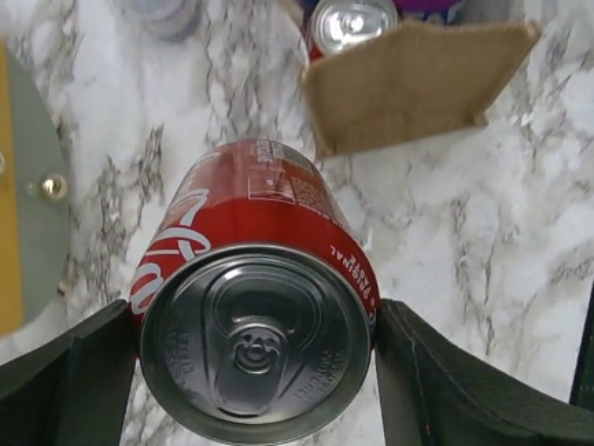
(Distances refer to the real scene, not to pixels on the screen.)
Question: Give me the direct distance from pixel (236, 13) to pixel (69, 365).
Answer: 44.4 centimetres.

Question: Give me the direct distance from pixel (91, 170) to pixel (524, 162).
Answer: 37.1 centimetres.

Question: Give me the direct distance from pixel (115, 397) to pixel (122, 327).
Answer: 1.7 centimetres.

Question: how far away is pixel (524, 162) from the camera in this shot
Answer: 43.8 centimetres.

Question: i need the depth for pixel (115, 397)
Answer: 12.1 centimetres.

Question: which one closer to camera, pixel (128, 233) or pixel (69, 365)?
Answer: Pixel (69, 365).

